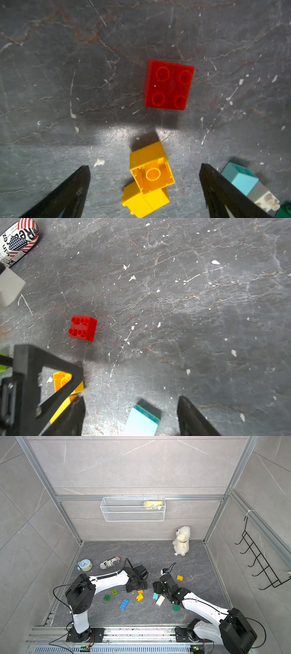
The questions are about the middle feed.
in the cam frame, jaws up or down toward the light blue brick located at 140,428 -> down
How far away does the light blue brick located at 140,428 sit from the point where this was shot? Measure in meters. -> 0.155 metres
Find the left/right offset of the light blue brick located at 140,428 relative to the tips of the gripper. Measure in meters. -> right: 0.008 metres
